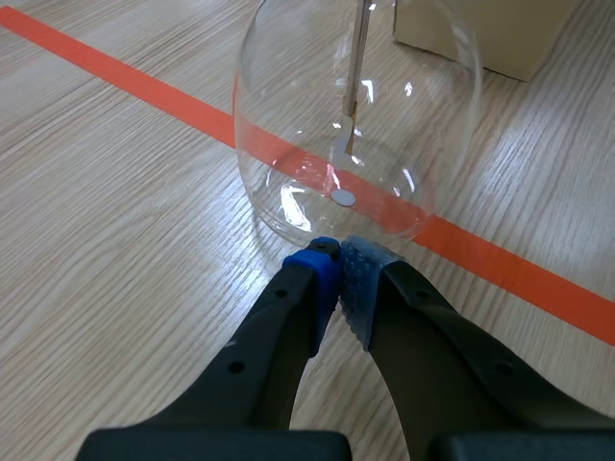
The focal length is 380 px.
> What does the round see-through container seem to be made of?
It seems to be made of clear plastic or glass.
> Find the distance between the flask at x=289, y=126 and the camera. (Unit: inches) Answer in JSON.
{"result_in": 8.5}
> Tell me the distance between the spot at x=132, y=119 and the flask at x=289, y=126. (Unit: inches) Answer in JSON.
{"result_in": 3.7}
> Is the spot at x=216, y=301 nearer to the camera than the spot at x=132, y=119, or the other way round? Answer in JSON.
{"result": "spot at x=216, y=301"}
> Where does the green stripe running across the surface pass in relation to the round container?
The stripe is orange-red, not green, and it passes beneath the container.
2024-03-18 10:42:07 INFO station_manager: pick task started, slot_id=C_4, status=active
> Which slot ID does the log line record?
C_4
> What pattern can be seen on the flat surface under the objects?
Streaky wood grain
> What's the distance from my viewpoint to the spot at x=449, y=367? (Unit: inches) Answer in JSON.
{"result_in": 3.5}
